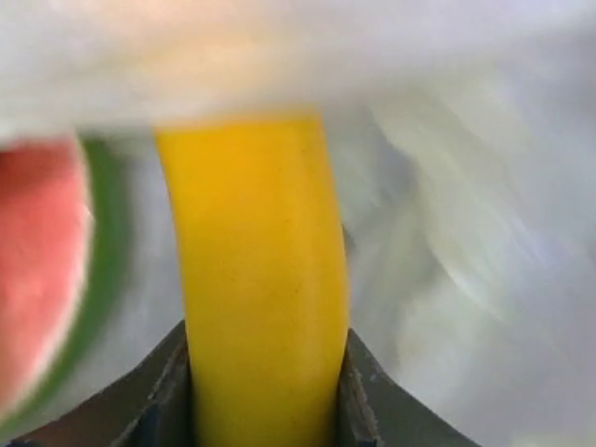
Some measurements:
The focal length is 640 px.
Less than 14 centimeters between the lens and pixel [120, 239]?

no

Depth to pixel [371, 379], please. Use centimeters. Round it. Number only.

11

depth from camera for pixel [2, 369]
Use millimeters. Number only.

208

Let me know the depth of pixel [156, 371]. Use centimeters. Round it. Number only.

11

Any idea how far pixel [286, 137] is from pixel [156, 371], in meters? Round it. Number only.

0.05

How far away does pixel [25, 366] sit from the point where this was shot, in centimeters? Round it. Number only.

21

